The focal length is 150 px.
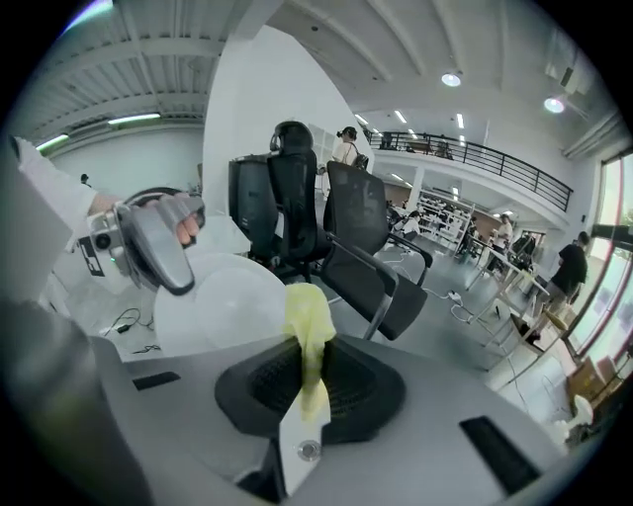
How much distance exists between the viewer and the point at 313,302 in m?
0.105

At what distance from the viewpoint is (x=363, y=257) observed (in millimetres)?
507

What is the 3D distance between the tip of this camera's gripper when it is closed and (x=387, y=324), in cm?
52.4

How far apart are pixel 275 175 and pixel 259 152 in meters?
0.921

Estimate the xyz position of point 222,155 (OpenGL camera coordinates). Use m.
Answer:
(-0.933, 1.004, -1.136)

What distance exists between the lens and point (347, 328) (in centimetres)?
105.2

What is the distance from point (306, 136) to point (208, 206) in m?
1.223

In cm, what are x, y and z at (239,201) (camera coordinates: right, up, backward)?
(-74.3, 54.6, -127.9)

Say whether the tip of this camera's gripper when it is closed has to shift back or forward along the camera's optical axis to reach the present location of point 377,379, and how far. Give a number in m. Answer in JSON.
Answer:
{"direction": "back", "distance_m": 0.054}

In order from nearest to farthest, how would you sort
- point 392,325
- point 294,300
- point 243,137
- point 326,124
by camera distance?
1. point 294,300
2. point 392,325
3. point 243,137
4. point 326,124

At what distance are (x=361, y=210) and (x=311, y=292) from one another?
0.730m

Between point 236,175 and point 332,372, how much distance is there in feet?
5.309

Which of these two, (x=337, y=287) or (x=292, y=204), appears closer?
(x=337, y=287)

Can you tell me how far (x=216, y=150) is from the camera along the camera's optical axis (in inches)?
42.07

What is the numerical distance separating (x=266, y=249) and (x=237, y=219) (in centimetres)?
48.4

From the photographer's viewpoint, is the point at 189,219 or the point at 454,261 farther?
the point at 454,261

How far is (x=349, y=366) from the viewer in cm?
7.0

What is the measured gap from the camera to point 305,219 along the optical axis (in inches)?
33.66

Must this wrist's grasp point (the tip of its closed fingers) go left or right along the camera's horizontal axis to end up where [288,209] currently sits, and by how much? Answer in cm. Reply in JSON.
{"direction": "left", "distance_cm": 17.1}

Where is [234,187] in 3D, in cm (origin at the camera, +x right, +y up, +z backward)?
(-80.4, 69.1, -126.1)

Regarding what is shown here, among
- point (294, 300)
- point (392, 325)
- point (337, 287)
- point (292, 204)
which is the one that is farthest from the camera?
point (292, 204)

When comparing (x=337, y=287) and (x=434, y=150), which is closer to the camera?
(x=337, y=287)

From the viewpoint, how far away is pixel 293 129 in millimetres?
618

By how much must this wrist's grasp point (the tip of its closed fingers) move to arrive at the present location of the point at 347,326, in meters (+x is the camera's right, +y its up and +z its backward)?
(0.238, -0.473, -0.961)

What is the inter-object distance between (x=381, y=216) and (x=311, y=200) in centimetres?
44.5

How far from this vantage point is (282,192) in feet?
2.857

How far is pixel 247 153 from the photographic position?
1.302m
